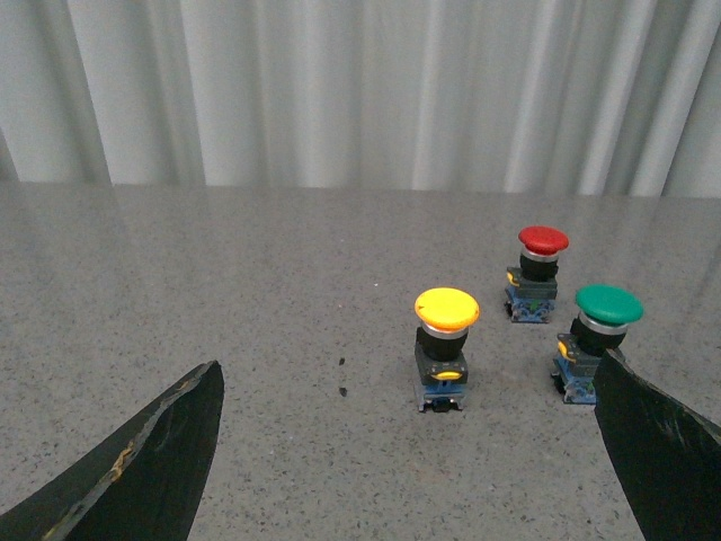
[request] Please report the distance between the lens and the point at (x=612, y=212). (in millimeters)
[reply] 622 millimeters
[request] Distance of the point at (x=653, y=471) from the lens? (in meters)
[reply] 0.082 meters
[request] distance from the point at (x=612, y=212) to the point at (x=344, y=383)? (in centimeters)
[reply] 50.0 centimeters
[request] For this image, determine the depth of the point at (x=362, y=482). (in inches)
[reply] 9.9 inches
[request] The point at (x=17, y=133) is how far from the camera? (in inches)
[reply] 25.6 inches
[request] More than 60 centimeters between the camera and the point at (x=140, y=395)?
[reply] Nope
